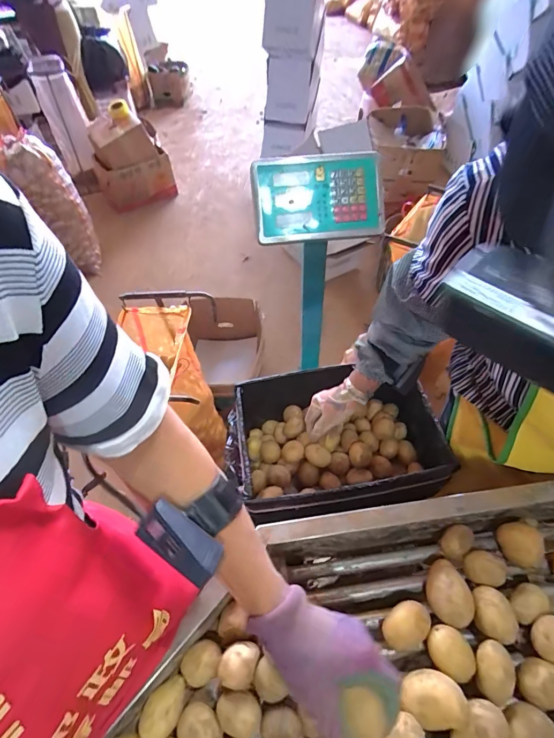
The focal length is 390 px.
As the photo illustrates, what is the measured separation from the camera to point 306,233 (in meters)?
0.74

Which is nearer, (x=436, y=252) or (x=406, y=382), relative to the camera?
(x=436, y=252)

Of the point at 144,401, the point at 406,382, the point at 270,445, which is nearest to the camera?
the point at 144,401

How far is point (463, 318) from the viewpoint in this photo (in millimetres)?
174

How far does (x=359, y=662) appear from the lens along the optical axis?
1.083ft

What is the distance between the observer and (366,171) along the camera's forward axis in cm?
71.3

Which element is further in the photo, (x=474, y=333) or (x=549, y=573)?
(x=549, y=573)

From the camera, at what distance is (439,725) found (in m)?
0.37

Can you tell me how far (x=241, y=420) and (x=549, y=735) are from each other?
1.890 ft

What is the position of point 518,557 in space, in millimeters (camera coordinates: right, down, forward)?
(294, 229, 472)

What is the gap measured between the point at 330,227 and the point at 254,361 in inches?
39.46

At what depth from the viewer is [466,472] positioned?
0.70 meters

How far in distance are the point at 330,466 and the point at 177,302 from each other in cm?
53.2

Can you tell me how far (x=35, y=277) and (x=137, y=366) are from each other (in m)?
0.12

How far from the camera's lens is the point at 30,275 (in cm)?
18.1

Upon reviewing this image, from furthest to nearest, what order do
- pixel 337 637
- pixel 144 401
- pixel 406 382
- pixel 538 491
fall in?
pixel 406 382 → pixel 538 491 → pixel 337 637 → pixel 144 401

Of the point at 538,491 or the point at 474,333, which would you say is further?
the point at 538,491

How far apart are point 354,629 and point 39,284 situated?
365 millimetres

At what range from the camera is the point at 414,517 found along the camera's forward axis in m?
0.48

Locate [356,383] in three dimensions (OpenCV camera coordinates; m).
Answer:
(0.142, 0.025, 0.691)

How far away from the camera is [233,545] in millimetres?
338

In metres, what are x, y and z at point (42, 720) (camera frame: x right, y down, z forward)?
(-0.143, 0.214, 0.236)

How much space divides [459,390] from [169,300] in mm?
687
